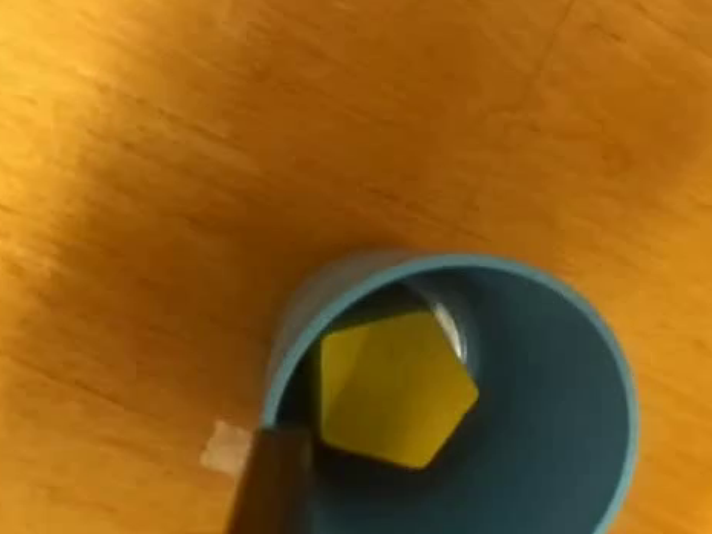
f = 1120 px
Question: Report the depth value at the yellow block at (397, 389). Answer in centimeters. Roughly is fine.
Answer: approximately 27 centimeters

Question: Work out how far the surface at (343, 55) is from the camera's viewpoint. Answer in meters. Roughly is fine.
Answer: approximately 0.30 meters

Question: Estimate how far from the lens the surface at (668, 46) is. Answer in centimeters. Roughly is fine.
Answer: approximately 31 centimeters

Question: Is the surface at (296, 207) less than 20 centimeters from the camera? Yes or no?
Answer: no

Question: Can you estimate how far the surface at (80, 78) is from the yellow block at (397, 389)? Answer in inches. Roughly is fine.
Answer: approximately 4 inches

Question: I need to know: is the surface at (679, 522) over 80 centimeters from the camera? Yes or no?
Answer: no

